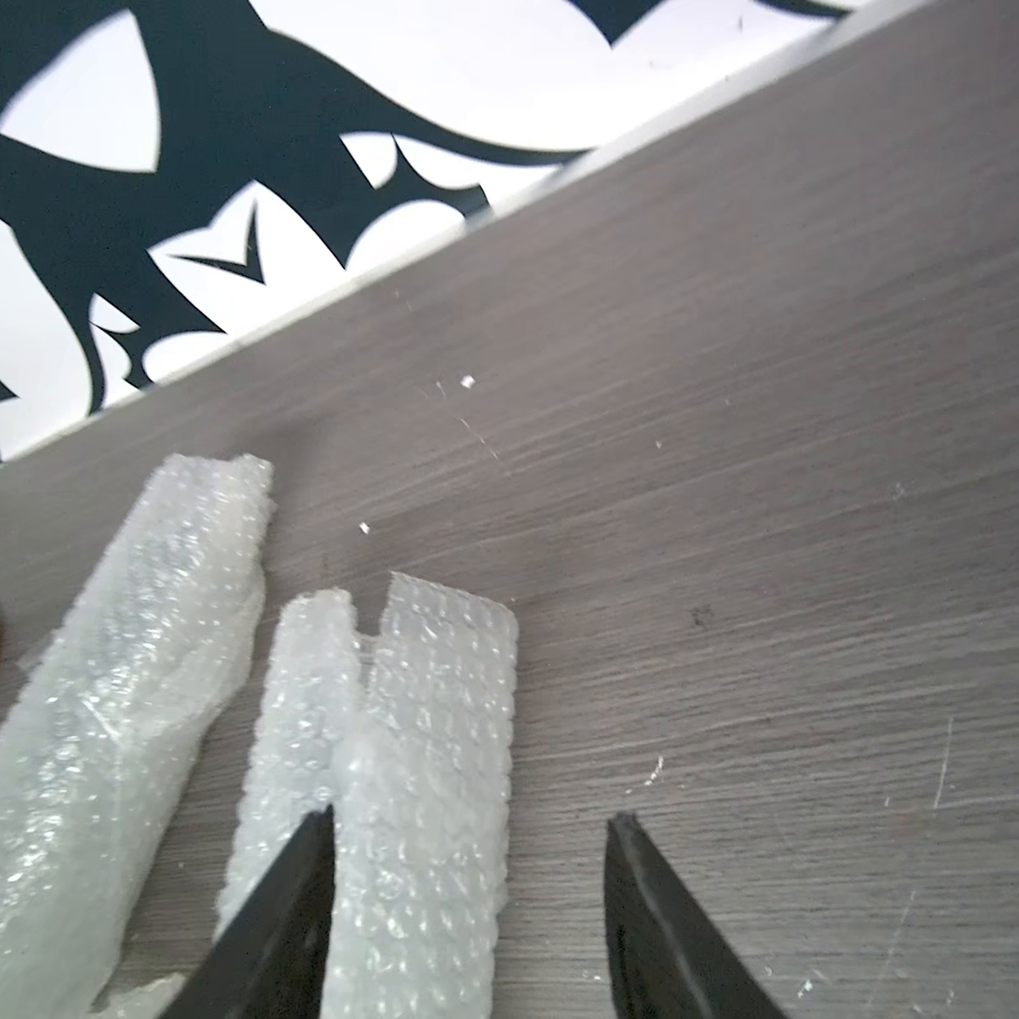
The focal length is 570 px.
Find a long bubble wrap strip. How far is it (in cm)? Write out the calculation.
Location: (0, 928)
Edge pixels: (7, 717), (170, 816)
Size in pixels = sqrt((170 - 7)**2 + (816 - 717)**2) = 191 px
True size ~ 9.0 cm
Distance from the camera = focal length * true size / size in pixels = 570 * 9.0 / 191 = 26.9 cm
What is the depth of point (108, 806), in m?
0.26
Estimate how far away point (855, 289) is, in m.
0.26
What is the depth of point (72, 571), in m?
0.47
